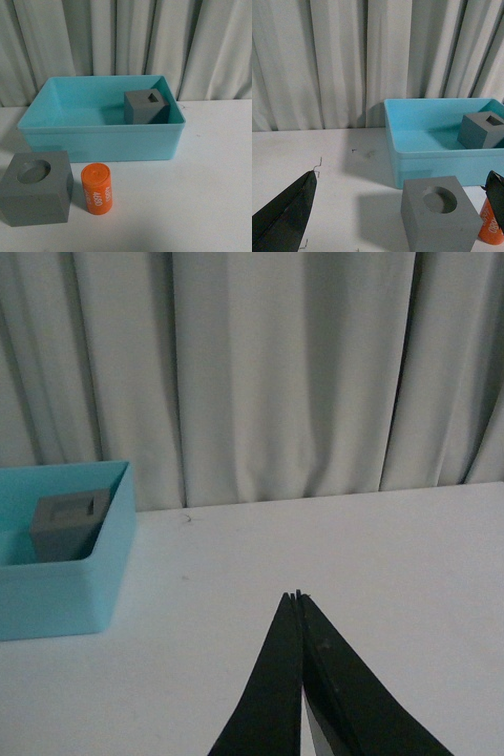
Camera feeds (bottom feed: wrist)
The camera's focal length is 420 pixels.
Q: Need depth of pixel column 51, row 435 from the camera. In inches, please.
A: Approx. 22.9 inches
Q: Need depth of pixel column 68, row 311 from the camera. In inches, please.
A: Approx. 19.9 inches
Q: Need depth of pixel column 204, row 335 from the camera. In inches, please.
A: Approx. 20.6 inches
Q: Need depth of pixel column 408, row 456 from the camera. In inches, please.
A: Approx. 26.4 inches
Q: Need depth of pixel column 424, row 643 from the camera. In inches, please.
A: Approx. 17.1 inches
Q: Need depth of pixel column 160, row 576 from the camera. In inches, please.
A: Approx. 21.0 inches
